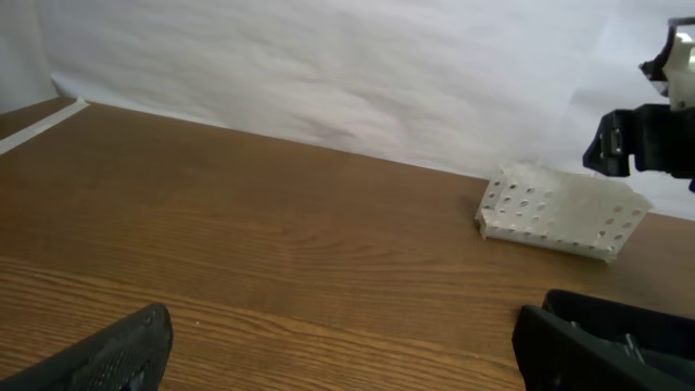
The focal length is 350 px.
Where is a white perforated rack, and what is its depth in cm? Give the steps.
Location: (572, 213)
Endpoints: (556, 249), (570, 174)
Span in the image = sqrt((570 - 556)^2 + (249 - 174)^2) = 76 px
Real span: about 10.2 cm
Depth = focal length * real span / span in the image = 350 * 10.2 / 76 = 47.0 cm
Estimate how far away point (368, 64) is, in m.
0.558
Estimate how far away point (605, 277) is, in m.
0.439
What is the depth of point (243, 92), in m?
0.600
